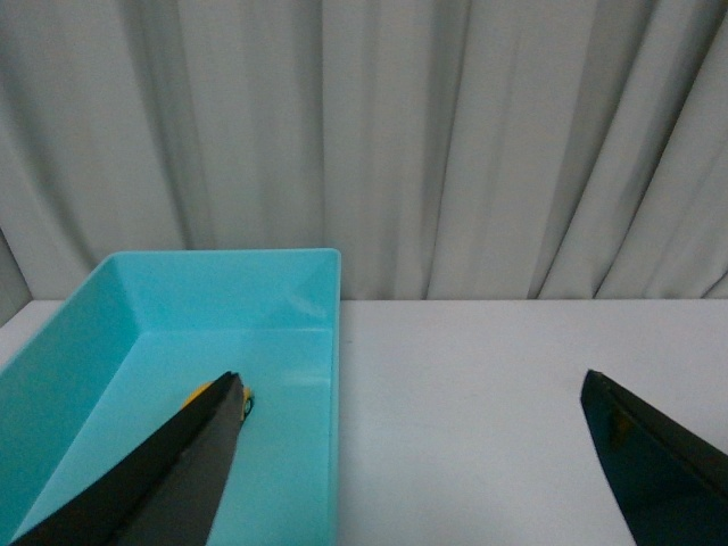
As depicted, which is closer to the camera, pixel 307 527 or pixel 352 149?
pixel 307 527

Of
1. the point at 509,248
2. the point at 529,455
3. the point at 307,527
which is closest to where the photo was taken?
the point at 307,527

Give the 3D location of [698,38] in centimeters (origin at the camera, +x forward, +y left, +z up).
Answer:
(42.1, -31.3, 22.5)

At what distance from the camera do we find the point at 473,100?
0.43 metres

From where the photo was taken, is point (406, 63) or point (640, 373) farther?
point (640, 373)

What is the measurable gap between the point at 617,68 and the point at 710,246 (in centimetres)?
26.2

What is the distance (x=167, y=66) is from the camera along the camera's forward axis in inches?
16.66

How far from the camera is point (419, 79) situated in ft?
1.39

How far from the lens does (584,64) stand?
1.398 ft

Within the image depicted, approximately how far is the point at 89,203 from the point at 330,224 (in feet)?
0.88

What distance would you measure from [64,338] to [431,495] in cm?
33.4

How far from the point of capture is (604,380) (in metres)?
0.10

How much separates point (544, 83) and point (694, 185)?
0.21 meters

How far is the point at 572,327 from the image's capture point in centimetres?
54.7

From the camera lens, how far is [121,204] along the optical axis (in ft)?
1.57

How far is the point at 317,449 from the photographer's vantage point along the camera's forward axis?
0.39 metres

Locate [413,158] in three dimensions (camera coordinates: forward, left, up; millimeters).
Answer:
(468, -51, 125)
